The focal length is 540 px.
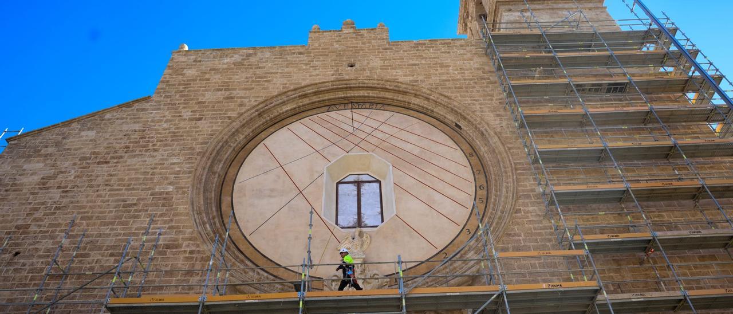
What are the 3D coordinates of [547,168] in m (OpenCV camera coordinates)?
(3.07, 0.20, 9.16)

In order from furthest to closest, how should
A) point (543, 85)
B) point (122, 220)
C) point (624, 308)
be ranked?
point (543, 85) → point (122, 220) → point (624, 308)

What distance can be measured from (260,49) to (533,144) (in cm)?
626

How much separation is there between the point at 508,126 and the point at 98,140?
7556 mm

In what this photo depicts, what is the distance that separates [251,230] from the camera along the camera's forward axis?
28.9 ft

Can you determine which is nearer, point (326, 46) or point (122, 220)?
point (122, 220)

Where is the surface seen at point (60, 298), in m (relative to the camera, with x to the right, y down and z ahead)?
(-4.04, 1.87, 7.14)

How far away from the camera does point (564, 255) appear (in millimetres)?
6969

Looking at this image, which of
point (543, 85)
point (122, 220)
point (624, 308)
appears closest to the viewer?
point (624, 308)

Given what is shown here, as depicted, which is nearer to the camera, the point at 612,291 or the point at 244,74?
the point at 612,291

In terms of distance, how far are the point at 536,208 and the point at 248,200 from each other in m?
4.76

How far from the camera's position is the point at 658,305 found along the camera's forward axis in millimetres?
7066

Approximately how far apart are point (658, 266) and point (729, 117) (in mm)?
3514

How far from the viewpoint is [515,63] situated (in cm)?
1123

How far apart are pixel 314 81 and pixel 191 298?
5.87 metres

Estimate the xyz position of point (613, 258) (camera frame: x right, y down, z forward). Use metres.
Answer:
(3.58, 1.48, 7.86)

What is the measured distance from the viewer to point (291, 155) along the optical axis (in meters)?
10.1

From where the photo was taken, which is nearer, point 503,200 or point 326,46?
point 503,200

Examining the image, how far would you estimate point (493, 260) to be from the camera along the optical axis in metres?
7.99

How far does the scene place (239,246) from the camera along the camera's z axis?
856 cm

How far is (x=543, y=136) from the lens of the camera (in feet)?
32.2

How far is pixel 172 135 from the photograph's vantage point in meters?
10.1

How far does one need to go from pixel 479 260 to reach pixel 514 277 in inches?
22.7
